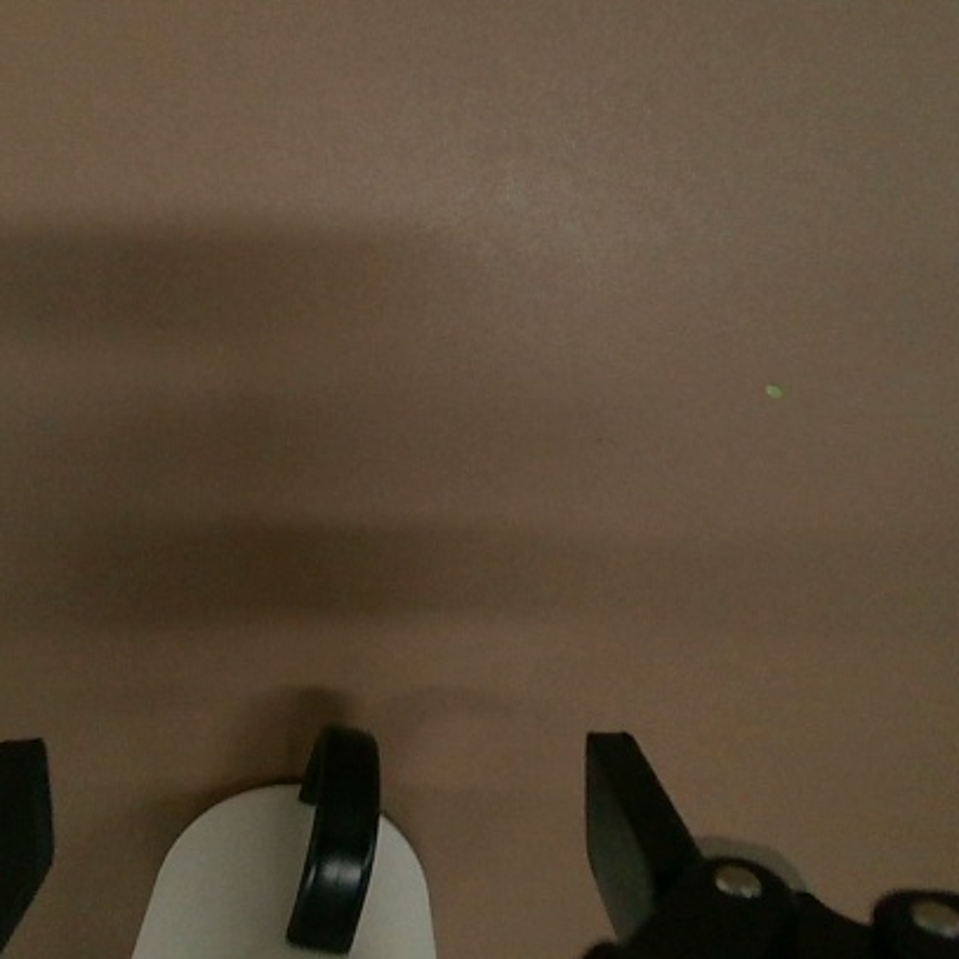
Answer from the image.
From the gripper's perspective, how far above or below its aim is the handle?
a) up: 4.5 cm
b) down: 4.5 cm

b

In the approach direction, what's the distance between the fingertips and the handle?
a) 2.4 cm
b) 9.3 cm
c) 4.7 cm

c

